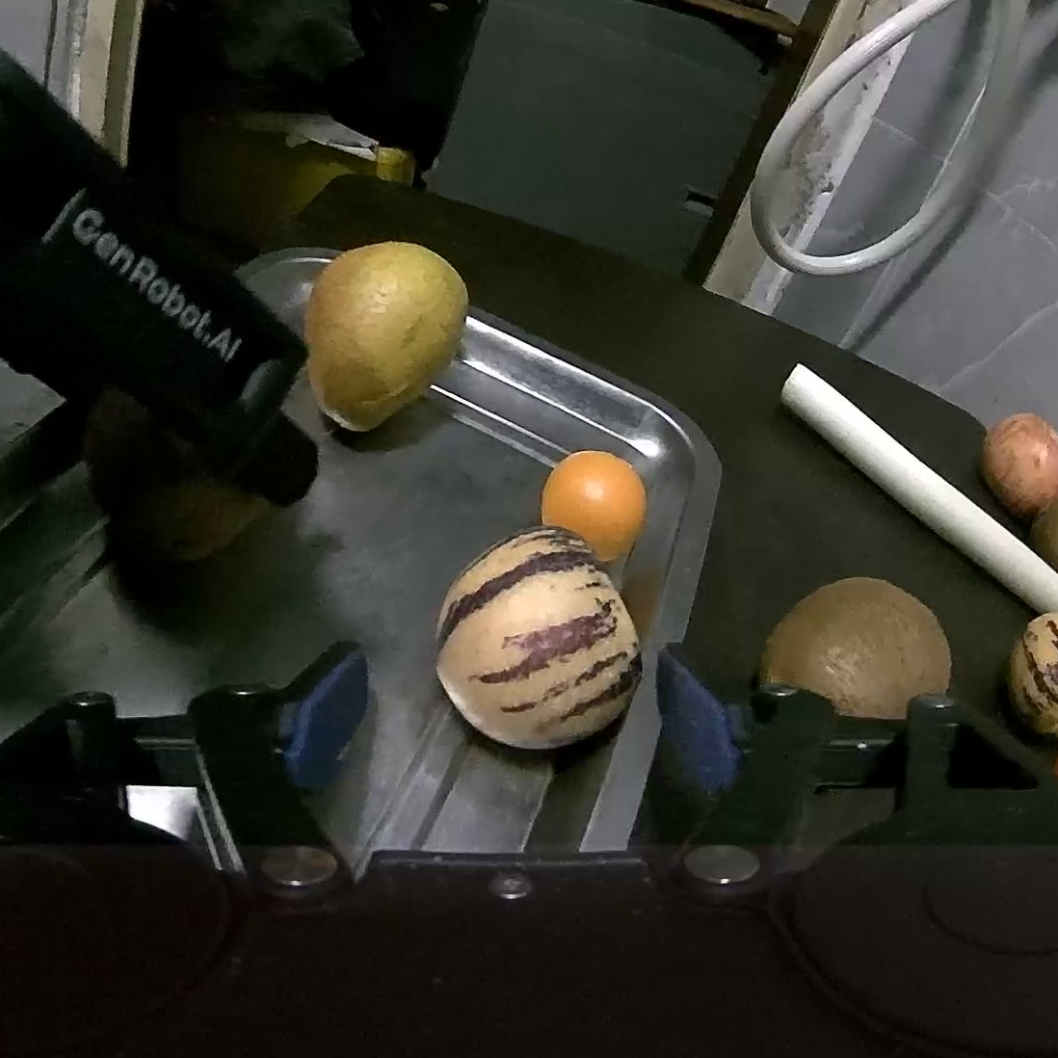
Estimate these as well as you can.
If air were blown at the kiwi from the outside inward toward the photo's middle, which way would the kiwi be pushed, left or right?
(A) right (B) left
(B) left
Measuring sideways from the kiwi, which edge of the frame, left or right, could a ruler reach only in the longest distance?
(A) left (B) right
(A) left
